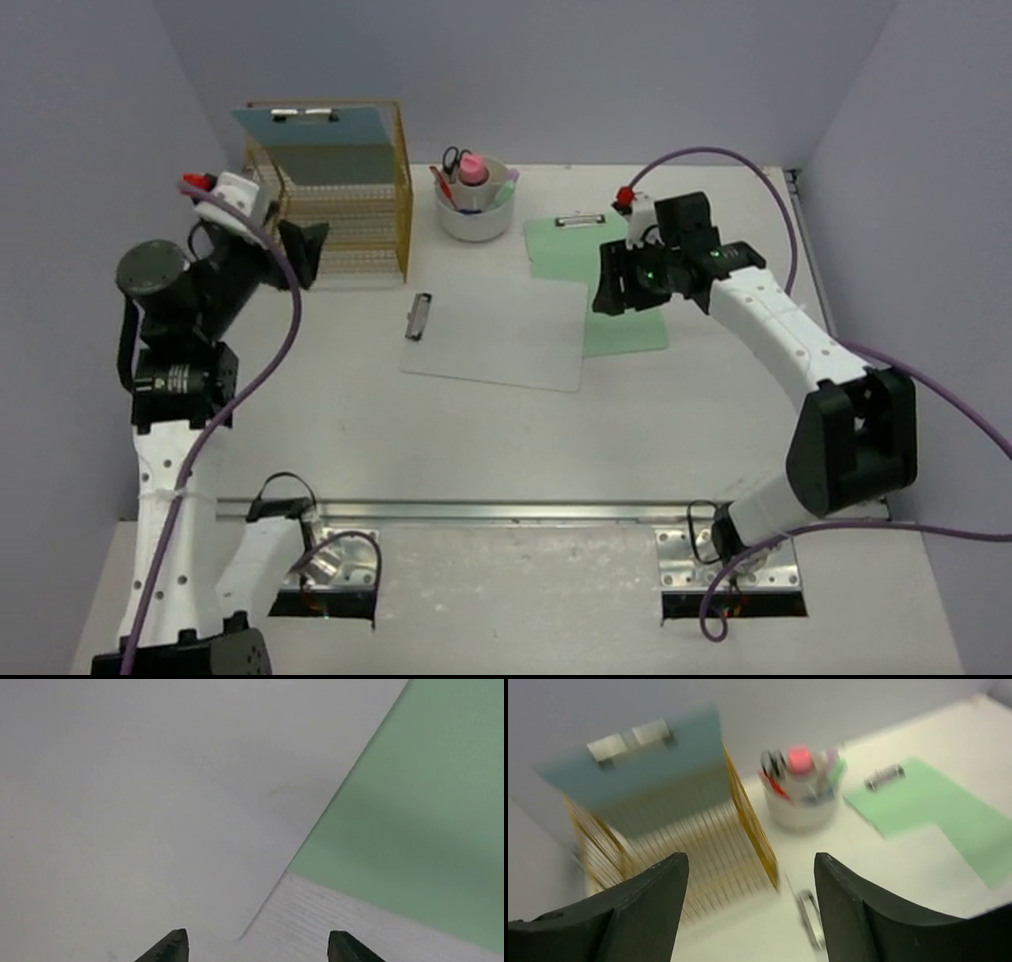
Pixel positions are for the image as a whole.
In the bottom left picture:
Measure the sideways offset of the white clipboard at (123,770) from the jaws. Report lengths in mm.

left: 97 mm

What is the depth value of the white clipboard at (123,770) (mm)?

317 mm

